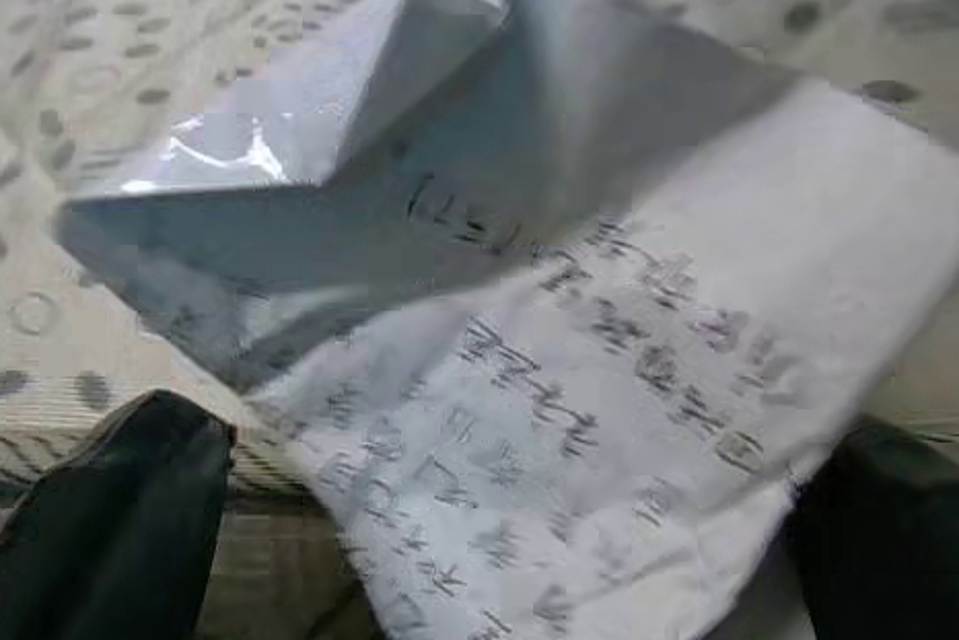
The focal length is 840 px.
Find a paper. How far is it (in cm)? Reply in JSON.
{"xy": [579, 311], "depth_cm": 8.7}
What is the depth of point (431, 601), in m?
0.09
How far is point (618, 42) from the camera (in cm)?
8.6
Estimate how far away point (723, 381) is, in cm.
7.8
